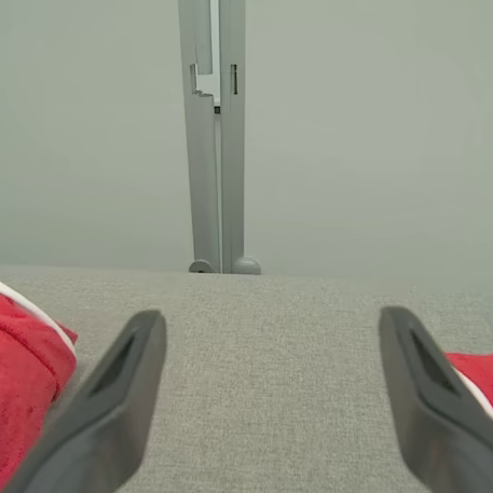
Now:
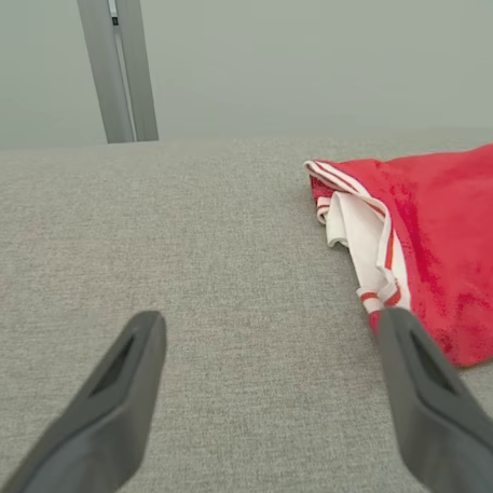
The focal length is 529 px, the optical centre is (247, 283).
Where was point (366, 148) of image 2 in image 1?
[473, 318]
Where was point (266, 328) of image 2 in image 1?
out of view
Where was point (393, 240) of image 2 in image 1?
out of view
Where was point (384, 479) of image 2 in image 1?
out of view
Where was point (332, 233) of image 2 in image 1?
hidden
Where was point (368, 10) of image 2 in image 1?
[470, 151]
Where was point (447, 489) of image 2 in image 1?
on the gripper
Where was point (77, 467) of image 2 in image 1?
on the gripper
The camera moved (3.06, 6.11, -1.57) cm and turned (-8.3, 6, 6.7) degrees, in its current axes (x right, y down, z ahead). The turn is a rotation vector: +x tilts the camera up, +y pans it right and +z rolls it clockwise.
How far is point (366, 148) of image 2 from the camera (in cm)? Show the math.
Same point in image 1: (473, 318)
Lens distortion: small
With the camera's turn undone = (473, 318) rotated by (8.3, -6, -6.7) degrees = (409, 219)
Shift in y = 219 - 148 = 71 px
Pixels from centre = 219 - 283 = -64 px
Depth = (focal length * move down - pixels from centre * move ahead) / shift = (529 * 6.11 - (-64) * (-1.57)) / 71 = (3232.19 - 100.48) / 71 = 3131.71 / 71 = 44.1 cm
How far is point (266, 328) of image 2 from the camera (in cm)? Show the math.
Same point in image 1: out of view, so can't triangulate
Depth by eye ≈ 24.9 cm
